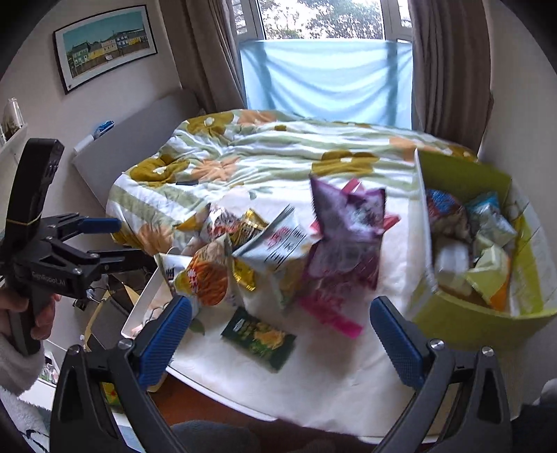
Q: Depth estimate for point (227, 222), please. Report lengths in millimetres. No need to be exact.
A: 359 millimeters
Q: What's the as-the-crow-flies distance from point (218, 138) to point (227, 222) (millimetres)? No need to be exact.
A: 1012 millimeters
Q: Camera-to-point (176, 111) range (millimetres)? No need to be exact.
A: 1216 millimeters
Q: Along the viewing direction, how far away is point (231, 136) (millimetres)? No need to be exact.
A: 1161 millimeters
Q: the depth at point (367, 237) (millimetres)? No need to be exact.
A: 238 millimeters
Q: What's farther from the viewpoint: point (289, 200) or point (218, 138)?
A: point (218, 138)
